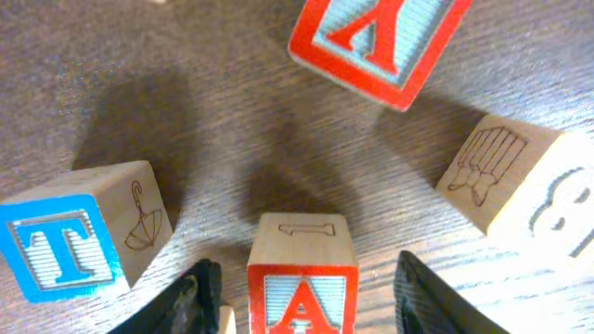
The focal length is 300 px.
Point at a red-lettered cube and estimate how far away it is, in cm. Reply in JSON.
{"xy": [377, 42], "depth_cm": 6.2}
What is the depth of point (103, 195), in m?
0.079
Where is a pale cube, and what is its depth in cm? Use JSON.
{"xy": [520, 189], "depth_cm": 7.2}
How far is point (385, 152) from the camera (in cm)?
10.1
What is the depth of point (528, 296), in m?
0.118
